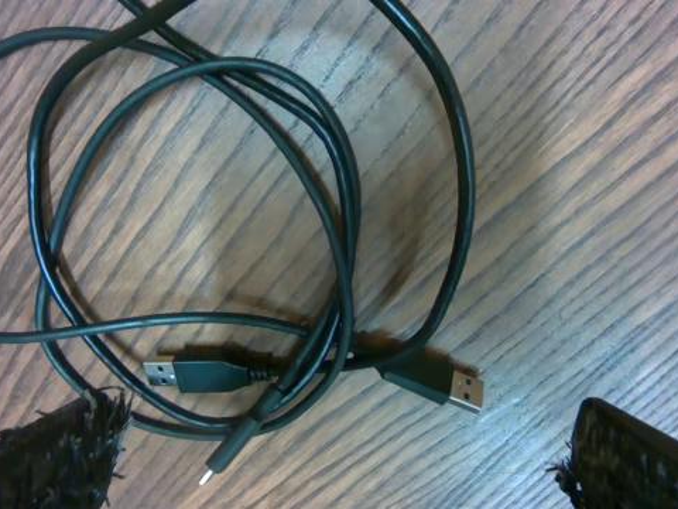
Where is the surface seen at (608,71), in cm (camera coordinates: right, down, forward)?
(8.7, -5.9, 14.4)

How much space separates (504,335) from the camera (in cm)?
16.8

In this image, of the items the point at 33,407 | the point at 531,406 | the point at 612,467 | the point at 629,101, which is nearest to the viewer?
the point at 612,467

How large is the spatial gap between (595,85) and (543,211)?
4.3 centimetres

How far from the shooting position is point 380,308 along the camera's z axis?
171 mm

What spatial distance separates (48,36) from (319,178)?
0.105 m

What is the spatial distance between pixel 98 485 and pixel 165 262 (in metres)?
0.101

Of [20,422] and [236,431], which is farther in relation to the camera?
[20,422]

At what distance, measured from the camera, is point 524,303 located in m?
0.164

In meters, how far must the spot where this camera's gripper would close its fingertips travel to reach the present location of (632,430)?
0.051

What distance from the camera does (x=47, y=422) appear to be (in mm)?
78

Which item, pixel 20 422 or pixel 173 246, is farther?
pixel 20 422

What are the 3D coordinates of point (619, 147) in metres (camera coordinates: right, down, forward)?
(0.094, -0.035, 0.149)

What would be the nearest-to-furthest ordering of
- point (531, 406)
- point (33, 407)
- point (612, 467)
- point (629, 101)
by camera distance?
point (612, 467) → point (629, 101) → point (531, 406) → point (33, 407)

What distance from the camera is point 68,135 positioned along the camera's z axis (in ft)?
0.551

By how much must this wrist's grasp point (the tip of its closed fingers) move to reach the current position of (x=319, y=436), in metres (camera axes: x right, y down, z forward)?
(-0.010, 0.039, 0.091)

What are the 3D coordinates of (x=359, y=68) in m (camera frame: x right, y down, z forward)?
(0.007, -0.062, 0.152)

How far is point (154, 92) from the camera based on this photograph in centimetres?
16.1

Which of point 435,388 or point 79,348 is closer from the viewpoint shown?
point 435,388

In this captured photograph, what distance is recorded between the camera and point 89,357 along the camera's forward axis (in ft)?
0.619

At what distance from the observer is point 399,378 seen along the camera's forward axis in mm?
166

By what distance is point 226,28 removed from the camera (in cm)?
15.3

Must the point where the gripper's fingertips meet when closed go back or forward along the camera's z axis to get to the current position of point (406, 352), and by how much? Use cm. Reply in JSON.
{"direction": "forward", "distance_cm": 7.0}

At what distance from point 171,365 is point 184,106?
9.5cm

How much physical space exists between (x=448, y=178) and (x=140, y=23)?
11.3 centimetres

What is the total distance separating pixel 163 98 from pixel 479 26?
4.31 inches

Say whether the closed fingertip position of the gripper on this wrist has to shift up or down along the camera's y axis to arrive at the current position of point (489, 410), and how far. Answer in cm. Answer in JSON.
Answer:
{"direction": "down", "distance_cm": 2.6}
